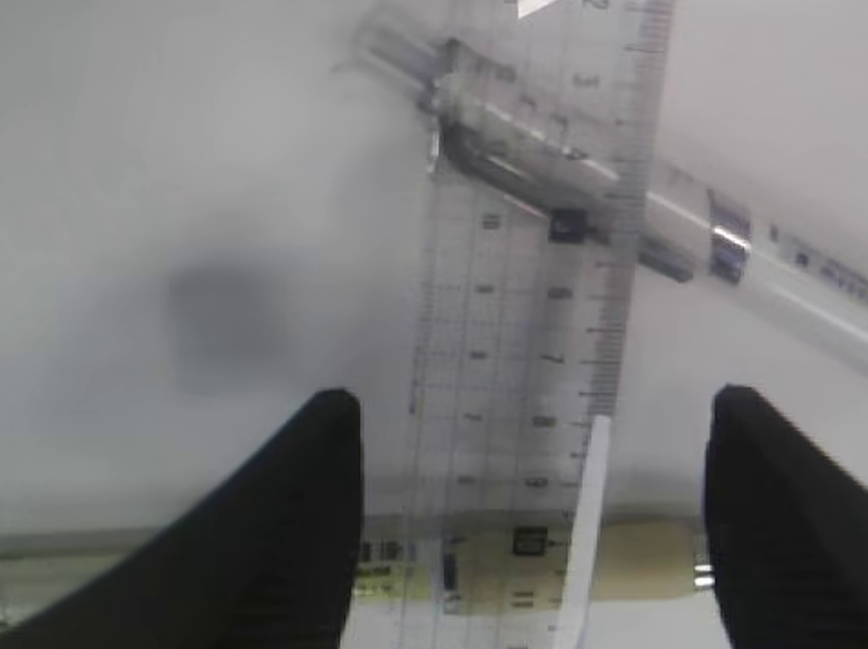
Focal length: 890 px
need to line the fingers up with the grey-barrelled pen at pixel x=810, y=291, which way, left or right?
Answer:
right
